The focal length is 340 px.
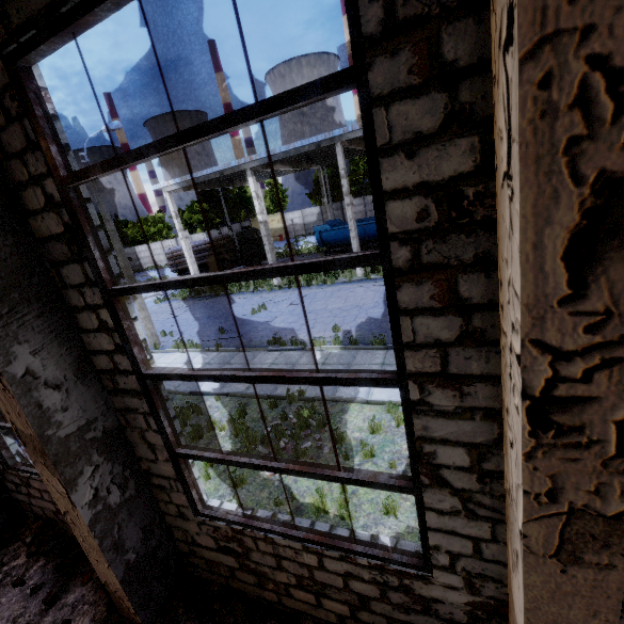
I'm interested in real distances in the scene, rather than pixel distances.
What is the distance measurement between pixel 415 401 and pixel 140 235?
189 feet

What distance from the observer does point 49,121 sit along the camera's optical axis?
2.96 meters

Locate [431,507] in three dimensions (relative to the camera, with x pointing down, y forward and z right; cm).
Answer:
(164, 289, 100)

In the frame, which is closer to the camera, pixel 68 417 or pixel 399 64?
pixel 399 64

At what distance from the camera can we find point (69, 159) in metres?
3.20

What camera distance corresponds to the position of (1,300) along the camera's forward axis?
313 cm

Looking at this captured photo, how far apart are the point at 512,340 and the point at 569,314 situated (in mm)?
361

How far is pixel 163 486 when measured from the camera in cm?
435

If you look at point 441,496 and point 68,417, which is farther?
point 68,417

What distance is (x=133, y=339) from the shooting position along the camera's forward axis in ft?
11.8

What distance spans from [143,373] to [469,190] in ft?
11.5

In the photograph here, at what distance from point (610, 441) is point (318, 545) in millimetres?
3253

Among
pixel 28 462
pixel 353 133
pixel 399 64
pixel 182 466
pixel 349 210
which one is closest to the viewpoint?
pixel 399 64

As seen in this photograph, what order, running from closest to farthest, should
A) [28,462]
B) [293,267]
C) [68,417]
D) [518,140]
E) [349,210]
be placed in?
[518,140] → [293,267] → [68,417] → [28,462] → [349,210]

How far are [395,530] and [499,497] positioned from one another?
3.64m

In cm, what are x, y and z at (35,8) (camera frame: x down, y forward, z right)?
(-224, 247, -203)

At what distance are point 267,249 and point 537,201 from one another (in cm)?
2256

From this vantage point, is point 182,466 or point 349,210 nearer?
point 182,466

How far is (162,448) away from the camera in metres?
4.03

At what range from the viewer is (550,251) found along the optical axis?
123cm

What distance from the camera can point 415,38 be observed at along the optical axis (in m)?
1.77

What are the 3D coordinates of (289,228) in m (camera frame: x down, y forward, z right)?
(-12.32, 50.49, -3.39)

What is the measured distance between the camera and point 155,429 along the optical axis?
12.9ft
